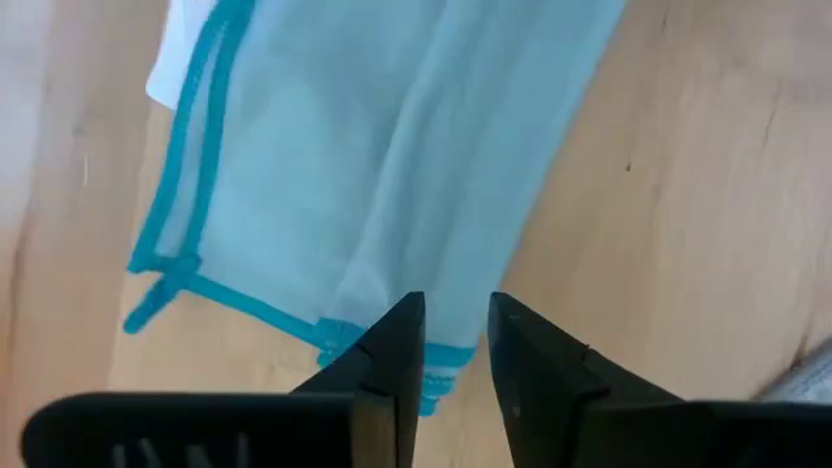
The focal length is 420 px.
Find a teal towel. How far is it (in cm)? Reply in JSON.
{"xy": [390, 144], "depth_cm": 15.0}
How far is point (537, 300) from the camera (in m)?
0.14
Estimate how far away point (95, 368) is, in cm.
17.2
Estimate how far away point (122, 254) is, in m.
0.17
